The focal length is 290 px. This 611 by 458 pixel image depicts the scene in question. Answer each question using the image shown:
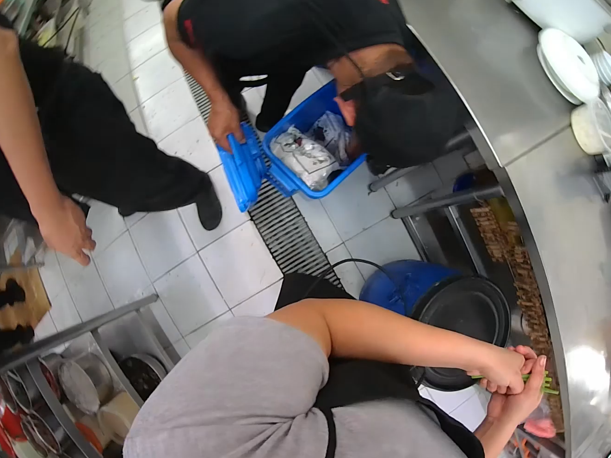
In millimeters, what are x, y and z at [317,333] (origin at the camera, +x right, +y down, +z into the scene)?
(11, 105, 274)

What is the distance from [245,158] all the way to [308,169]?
24.6cm

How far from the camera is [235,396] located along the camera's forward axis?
0.147 meters

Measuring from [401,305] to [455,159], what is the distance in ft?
3.359

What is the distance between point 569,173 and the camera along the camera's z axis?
0.511 m

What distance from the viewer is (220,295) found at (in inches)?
49.57

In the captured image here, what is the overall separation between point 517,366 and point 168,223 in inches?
54.95

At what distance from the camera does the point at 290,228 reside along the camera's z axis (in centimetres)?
131.2

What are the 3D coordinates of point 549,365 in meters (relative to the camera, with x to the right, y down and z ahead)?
(0.702, 0.404, 0.531)

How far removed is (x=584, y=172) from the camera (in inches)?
18.86

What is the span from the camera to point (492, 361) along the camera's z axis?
0.825ft

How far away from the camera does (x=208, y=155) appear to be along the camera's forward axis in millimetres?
1299

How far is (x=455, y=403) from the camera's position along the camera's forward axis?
1.315 metres

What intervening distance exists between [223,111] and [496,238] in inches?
29.55

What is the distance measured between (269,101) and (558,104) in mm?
1034

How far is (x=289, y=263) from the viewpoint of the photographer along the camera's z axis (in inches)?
51.35

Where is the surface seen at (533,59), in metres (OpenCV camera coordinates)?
(0.580, -0.479, 0.473)
